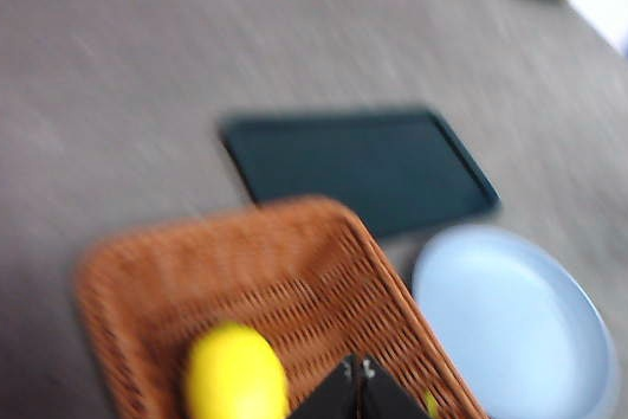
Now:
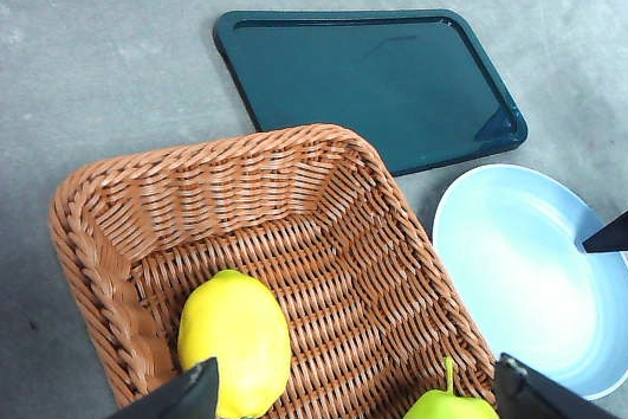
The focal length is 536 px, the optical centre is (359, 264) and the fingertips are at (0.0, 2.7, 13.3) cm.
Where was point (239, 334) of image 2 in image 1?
[240, 379]
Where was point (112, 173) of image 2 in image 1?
[132, 250]
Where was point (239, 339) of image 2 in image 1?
[240, 383]
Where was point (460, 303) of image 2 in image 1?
[438, 346]
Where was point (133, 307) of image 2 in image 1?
[144, 360]
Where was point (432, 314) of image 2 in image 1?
[414, 358]
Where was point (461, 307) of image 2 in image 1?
[441, 352]
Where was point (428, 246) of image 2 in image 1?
[408, 297]
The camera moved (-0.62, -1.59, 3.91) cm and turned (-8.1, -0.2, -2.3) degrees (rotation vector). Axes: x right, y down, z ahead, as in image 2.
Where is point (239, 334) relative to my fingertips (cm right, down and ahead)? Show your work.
Match in image 1: (240, 379)
Lens distortion: small
With the camera's turn undone = (240, 379) rotated by (8.1, 0.2, 2.3) degrees = (241, 297)
Shift in y = 297 - 334 = -37 px
Pixels from centre = 297 - 264 = 33 px
Depth = (focal length × move down - pixels from centre × move ahead) / shift = (536 × (-1.59) - 33 × 3.91) / (-37) = (-852.24 - 129.03) / (-37) = -981.27 / (-37) = 26.5 cm
Right of the camera = (x - centre x) × depth / focal length = (239 - 359) × 26.5 / 536 = -5.9 cm
Down from the camera = (y - centre y) × depth / focal length = (334 - 264) × 26.5 / 536 = 3.5 cm
From the fingertips = (right, down, depth) - fingertips = (-5.9, 3.5, 26.5) - (0.0, 2.7, 13.3) = (-5.9, 0.8, 13.2) cm
Between the fingers? no
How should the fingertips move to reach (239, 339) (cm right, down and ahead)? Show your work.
Match in image 1: (240, 383)
Lens distortion: small
With the camera's turn undone = (240, 383) rotated by (8.1, 0.2, 2.3) degrees = (241, 301)
Shift in y = 301 - 339 = -38 px
Pixels from centre = 301 - 264 = 37 px
Depth = (focal length × move down - pixels from centre × move ahead) / shift = (536 × (-1.59) - 37 × 3.91) / (-38) = (-852.24 - 144.67) / (-38) = -996.91 / (-38) = 26.2 cm
Right of the camera = (x - centre x) × depth / focal length = (239 - 359) × 26.2 / 536 = -5.9 cm
Down from the camera = (y - centre y) × depth / focal length = (339 - 264) × 26.2 / 536 = 3.7 cm
From the fingertips = (right, down, depth) - fingertips = (-5.9, 3.7, 26.2) - (0.0, 2.7, 13.3) = (-5.9, 1.0, 12.9) cm
Between the fingers? no
